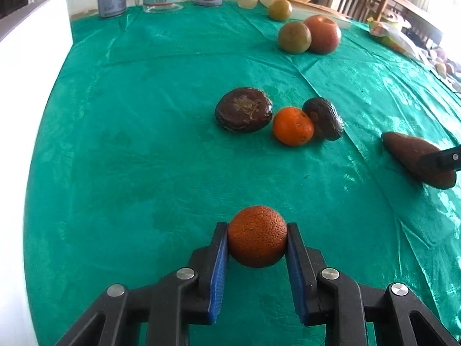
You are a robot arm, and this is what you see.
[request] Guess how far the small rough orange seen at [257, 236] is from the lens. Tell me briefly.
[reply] The distance from the camera to the small rough orange seen at [257, 236] is 10.3 centimeters.
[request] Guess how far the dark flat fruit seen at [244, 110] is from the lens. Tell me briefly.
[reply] The distance from the camera to the dark flat fruit seen at [244, 110] is 17.4 centimeters.
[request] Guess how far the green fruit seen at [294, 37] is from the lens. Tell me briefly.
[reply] The distance from the camera to the green fruit seen at [294, 37] is 28.0 centimeters.
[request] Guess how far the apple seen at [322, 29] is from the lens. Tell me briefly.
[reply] The distance from the camera to the apple seen at [322, 29] is 29.3 centimeters.
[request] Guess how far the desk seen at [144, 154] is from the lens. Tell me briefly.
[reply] The distance from the camera to the desk seen at [144, 154] is 15.8 centimeters.
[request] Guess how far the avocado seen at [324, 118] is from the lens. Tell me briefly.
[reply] The distance from the camera to the avocado seen at [324, 118] is 17.7 centimeters.
